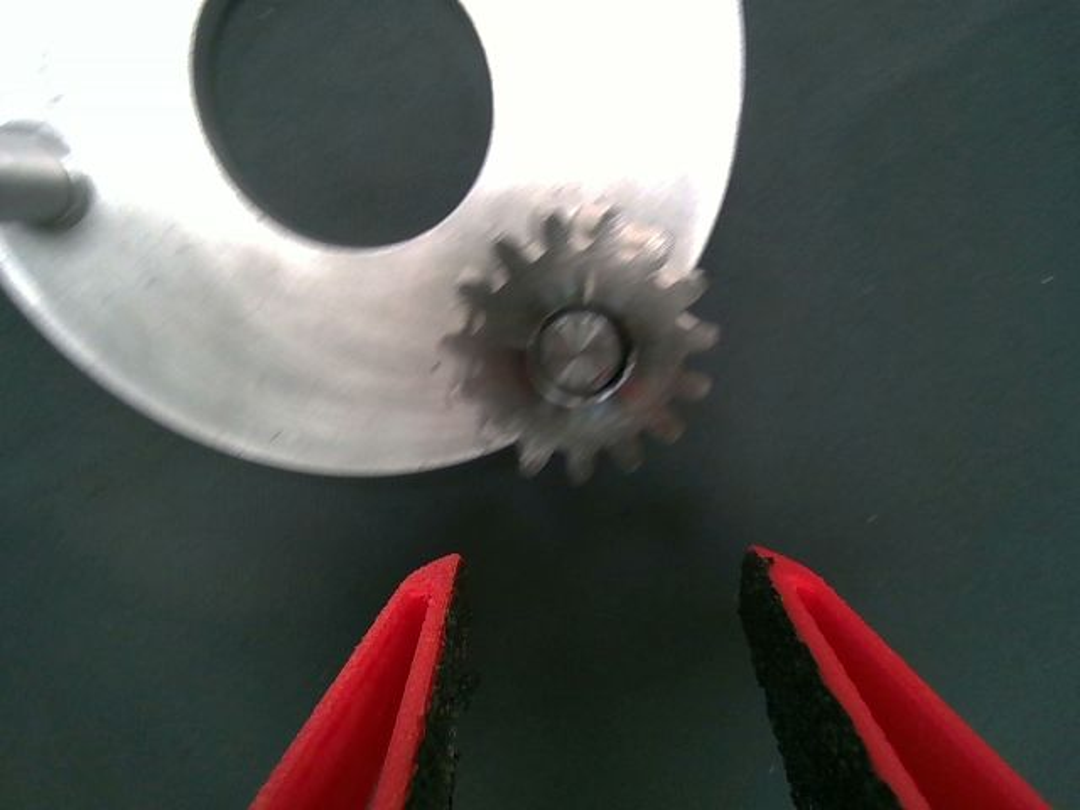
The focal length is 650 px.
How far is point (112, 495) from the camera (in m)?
0.133
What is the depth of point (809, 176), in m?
0.125
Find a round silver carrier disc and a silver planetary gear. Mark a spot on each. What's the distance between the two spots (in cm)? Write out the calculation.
Round silver carrier disc: pixel (287, 350), depth ≈ 12.6 cm
Silver planetary gear: pixel (576, 341), depth ≈ 9.9 cm
Offset across the image ≈ 5.5 cm
Depth offset = 12.6 - 9.9 = 2.7 cm
Distance = √(offset across the image² + depth offset²) = √(5.5² + 2.7²) = 6.1 cm
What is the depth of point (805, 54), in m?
0.119
